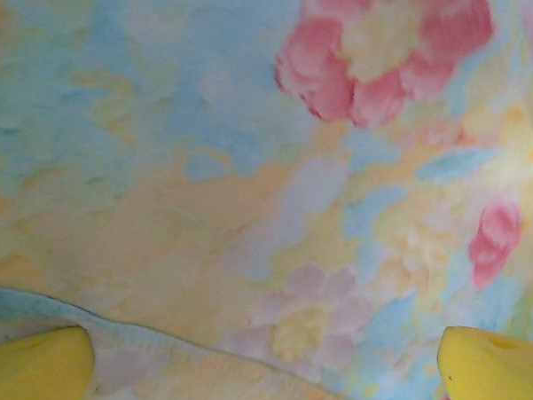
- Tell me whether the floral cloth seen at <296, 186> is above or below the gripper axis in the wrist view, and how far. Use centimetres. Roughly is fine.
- Up 3 cm.
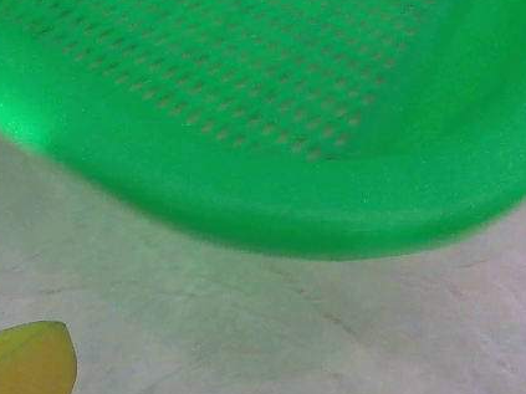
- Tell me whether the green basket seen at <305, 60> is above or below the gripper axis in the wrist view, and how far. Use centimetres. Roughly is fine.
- Up 2 cm.
